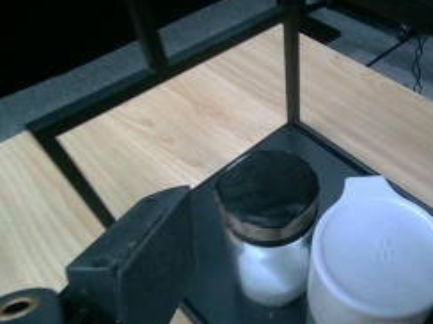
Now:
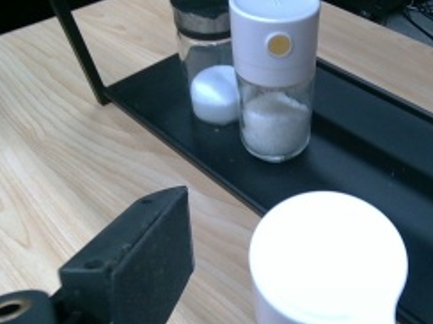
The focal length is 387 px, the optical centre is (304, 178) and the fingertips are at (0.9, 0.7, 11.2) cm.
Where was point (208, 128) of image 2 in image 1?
[260, 310]
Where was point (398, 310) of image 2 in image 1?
out of view
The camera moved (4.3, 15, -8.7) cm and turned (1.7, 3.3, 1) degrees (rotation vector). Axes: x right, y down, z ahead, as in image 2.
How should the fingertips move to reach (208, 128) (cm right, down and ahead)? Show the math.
Match in image 1: (260, 310)
Lens distortion: small
Without the rotation = (260, 310) rotated by (-1.7, -3.3, -1) degrees = (239, 325)
Shift in y = 325 − 128 = 197 px
Pixels from centre = 325 − 178 = 147 px
Depth = (focal length × move down − pixels from centre × move ahead) / shift = (387 × 15 − 147 × (-8.7)) / 197 = (5805 − (-1278.9)) / 197 = 7083.9 / 197 = 36.0 cm
Right of the camera = (x − centre x) × depth / focal length = (208 − 304) × 36.0 / 387 = -8.9 cm
Down from the camera = (y − centre y) × depth / focal length = (128 − 178) × 36.0 / 387 = -4.7 cm
Offset = (right, down, depth) − fingertips = (-8.9, -4.7, 36.0) − (0.9, 0.7, 11.2) = (-9.8, -5.4, 24.8) cm
Between the fingers? no
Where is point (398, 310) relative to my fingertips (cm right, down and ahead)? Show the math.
Match in image 1: out of view, so can't triangulate
Depth ≈ 24.5 cm
Right of the camera = (x − centre x) × depth / focal length = (398 − 304) × 24.5 / 387 = 6.0 cm
Down from the camera = (y − centre y) × depth / focal length = (310 − 178) × 24.5 / 387 = 8.4 cm
Offset = (right, down, depth) − fingertips = (6.0, 8.4, 24.5) − (0.9, 0.7, 11.2) = (5.1, 7.7, 13.3) cm
Between the fingers? no
